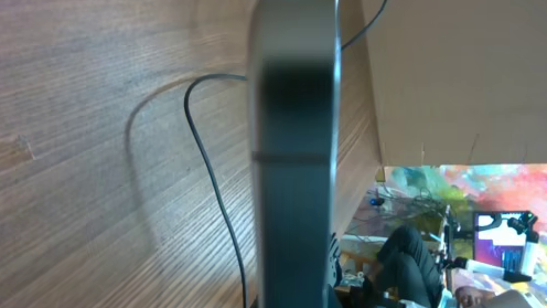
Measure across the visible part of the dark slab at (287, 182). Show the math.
Actual span ≈ 1.1 cm
Edge pixels: (255, 182), (333, 182)
Apparent span = 333 − 255 = 78 px
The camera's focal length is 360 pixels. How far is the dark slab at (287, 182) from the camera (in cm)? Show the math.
Depth = focal length × actual span / apparent span = 360 × 1.1 / 78 = 5.1 cm
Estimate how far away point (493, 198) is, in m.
2.184
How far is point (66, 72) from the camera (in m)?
0.257
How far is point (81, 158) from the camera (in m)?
0.268
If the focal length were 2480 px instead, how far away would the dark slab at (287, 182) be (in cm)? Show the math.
Depth = focal length × actual span / apparent span = 2480 × 1.1 / 78 = 35.0 cm
